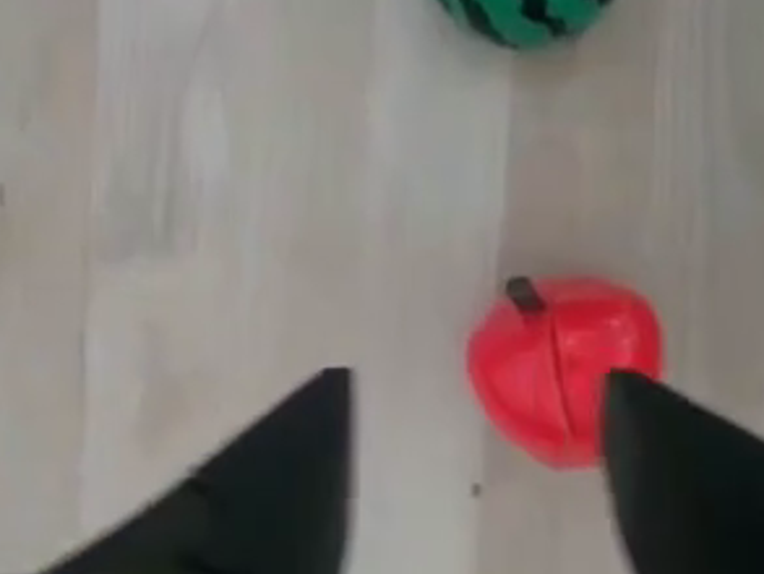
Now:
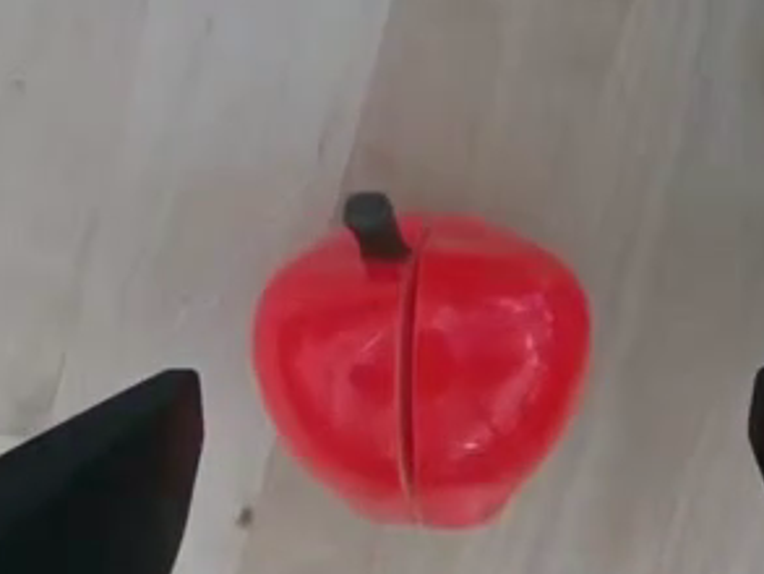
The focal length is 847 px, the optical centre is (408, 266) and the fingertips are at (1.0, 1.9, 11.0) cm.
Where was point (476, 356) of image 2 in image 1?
[595, 357]
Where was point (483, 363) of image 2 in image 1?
[600, 360]
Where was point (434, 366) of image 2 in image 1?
[572, 367]
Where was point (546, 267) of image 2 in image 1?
[627, 298]
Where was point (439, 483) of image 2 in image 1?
[589, 429]
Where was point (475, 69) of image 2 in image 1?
[566, 185]
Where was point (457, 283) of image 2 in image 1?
[577, 317]
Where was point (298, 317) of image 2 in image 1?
[490, 352]
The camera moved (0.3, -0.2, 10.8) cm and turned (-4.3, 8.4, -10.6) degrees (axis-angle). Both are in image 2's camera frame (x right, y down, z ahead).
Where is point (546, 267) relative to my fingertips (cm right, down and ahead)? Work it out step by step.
Match in image 1: (627, 298)
Lens distortion: small
Without the rotation = (627, 298) rotated by (4.3, -8.4, 10.6) degrees = (495, 262)
Parallax in x = 495 − 546 = -51 px
Pixels from centre = 495 − 408 = 87 px
Depth = (focal length × move right − pixels from centre × move ahead) ÷ parallax = (847 × 0.3 − 87 × 10.8) ÷ (-51) = (254.1 − 939.6) ÷ (-51) = -685.5 ÷ (-51) = 13.4 cm
Right of the camera = (x − centre x) × depth ÷ focal length = (546 − 408) × 13.4 ÷ 847 = 2.2 cm
Down from the camera = (y − centre y) × depth ÷ focal length = (267 − 266) × 13.4 ÷ 847 = 0.0 cm
Offset = (right, down, depth) − fingertips = (2.2, 0.0, 13.4) − (1.0, 1.9, 11.0) = (1.2, -1.9, 2.4) cm
Would the fingertips close on that exact spot? no
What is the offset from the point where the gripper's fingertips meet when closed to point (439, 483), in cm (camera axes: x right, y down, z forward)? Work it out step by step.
Match in image 1: (589, 429)
Lens distortion: small
Without the rotation = (589, 429) rotated by (4.3, -8.4, 10.6) degrees = (435, 380)
Parallax in y = 380 − 483 = -103 px
Pixels from centre = 380 − 266 = 114 px
Depth = (focal length × move down − pixels from centre × move ahead) ÷ parallax = (847 × (-0.2) − 114 × 10.8) ÷ (-103) = (-169.4 − 1231.2) ÷ (-103) = -1400.6 ÷ (-103) = 13.6 cm
Right of the camera = (x − centre x) × depth ÷ focal length = (439 − 408) × 13.6 ÷ 847 = 0.5 cm
Down from the camera = (y − centre y) × depth ÷ focal length = (483 − 266) × 13.6 ÷ 847 = 3.5 cm
Offset = (right, down, depth) − fingertips = (0.5, 3.5, 13.6) − (1.0, 1.9, 11.0) = (-0.5, 1.6, 2.6) cm
Would the fingertips close on that exact spot? no
